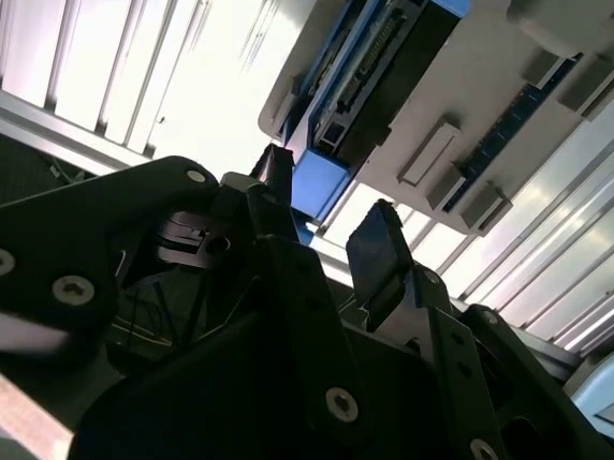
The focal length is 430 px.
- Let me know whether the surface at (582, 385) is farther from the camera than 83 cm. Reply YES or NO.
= NO
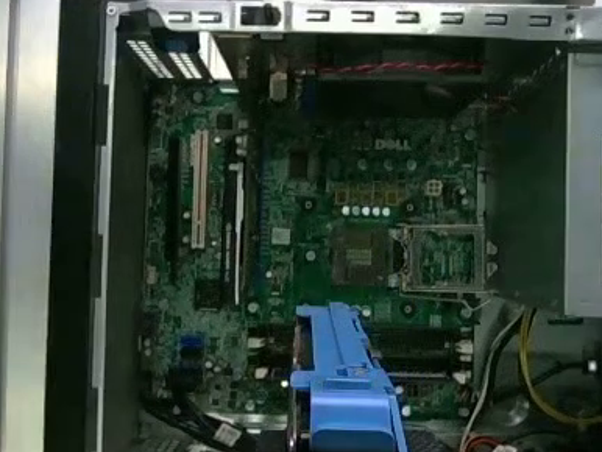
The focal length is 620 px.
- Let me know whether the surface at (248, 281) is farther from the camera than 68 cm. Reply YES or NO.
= NO
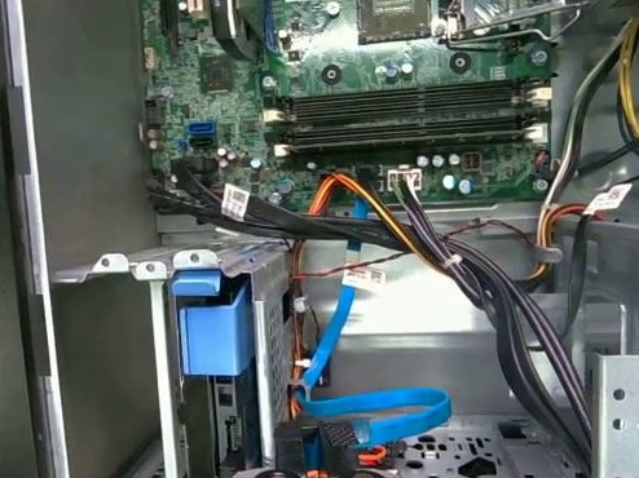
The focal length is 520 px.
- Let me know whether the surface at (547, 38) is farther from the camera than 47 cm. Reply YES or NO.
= NO
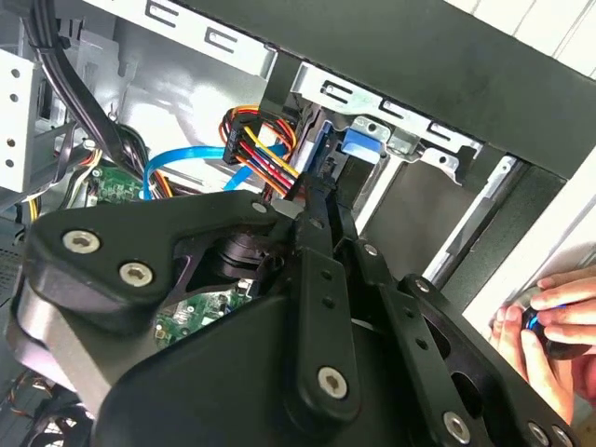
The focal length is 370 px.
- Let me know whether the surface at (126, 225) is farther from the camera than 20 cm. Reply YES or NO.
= NO
